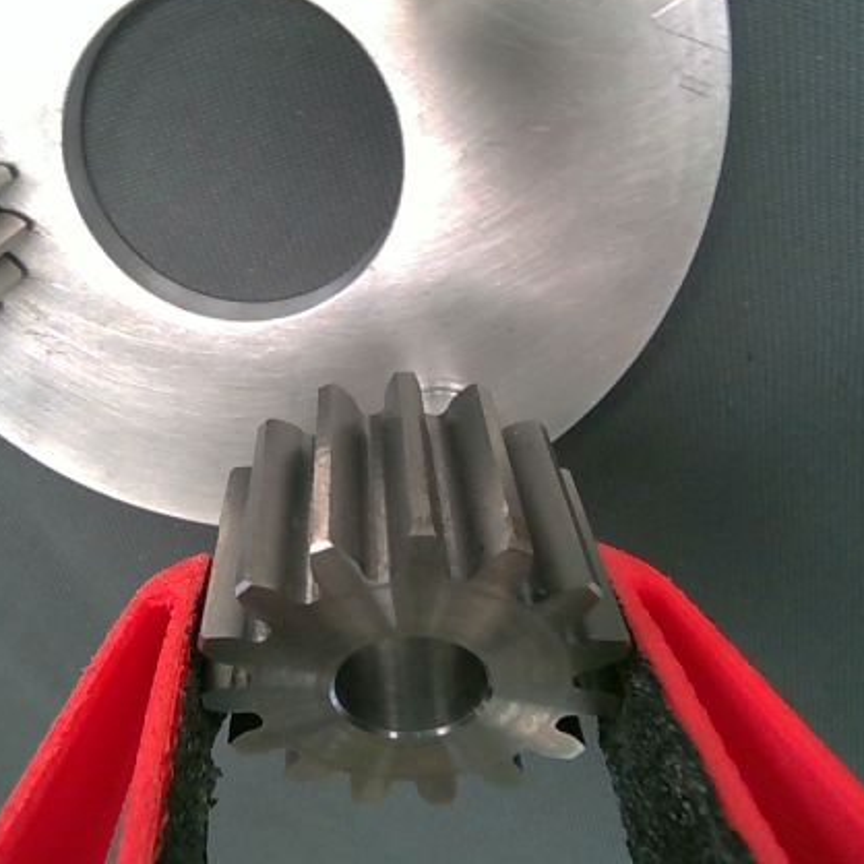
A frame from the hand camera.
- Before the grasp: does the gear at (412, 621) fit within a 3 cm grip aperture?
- No.
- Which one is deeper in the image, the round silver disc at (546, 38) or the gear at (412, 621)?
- The round silver disc.
